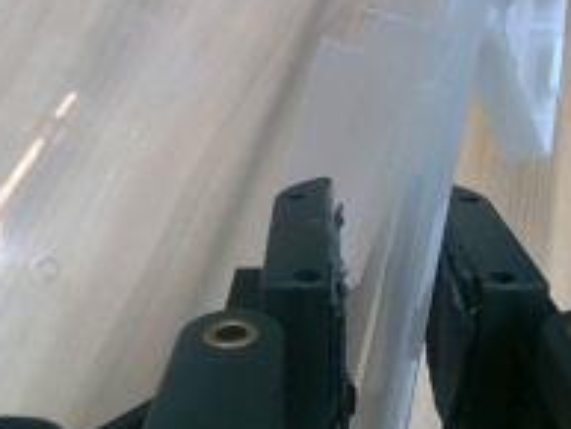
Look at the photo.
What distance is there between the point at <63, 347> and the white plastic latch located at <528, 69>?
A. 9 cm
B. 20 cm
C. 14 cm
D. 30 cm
C

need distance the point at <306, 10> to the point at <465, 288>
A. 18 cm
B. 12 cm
A

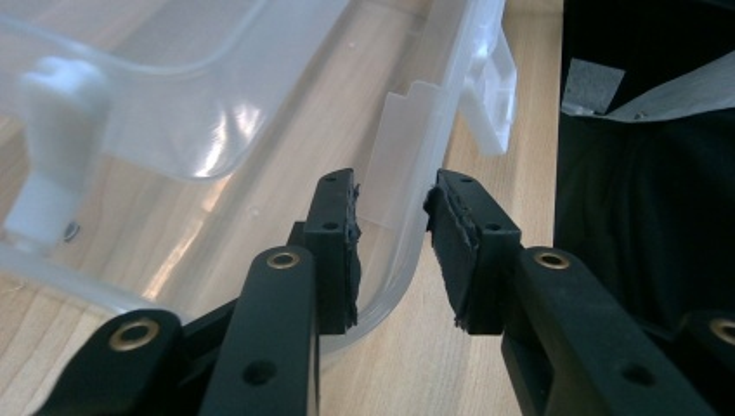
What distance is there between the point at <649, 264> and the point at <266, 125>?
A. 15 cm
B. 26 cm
B

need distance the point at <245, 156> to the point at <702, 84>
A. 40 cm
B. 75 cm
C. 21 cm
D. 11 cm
A

